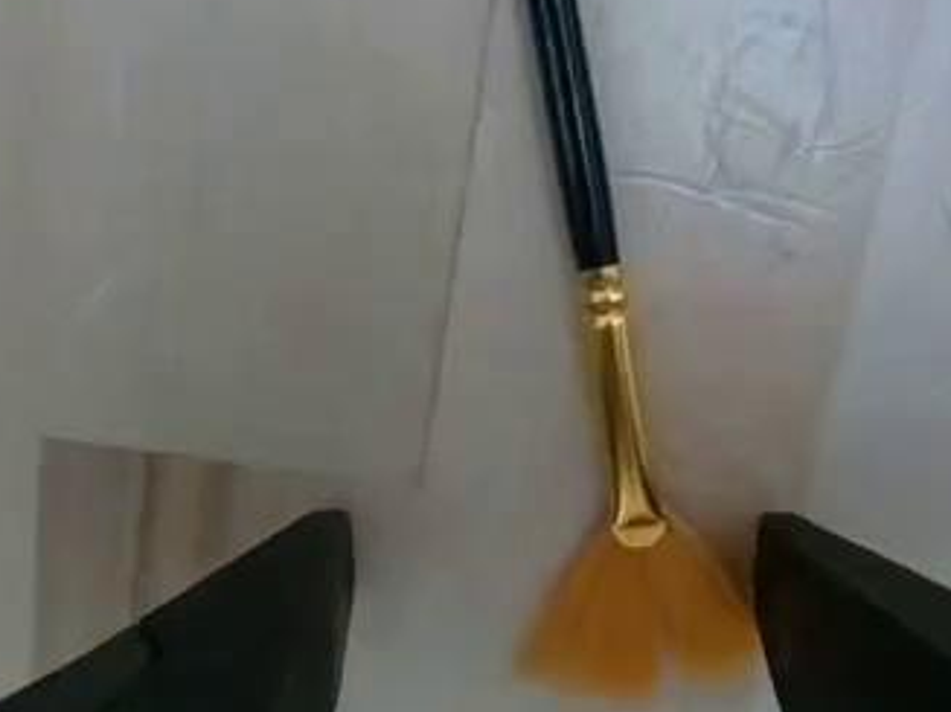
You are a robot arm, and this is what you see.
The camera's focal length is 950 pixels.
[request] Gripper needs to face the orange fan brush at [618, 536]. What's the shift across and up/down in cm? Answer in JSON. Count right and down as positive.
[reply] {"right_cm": 0.5, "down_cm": -0.7}
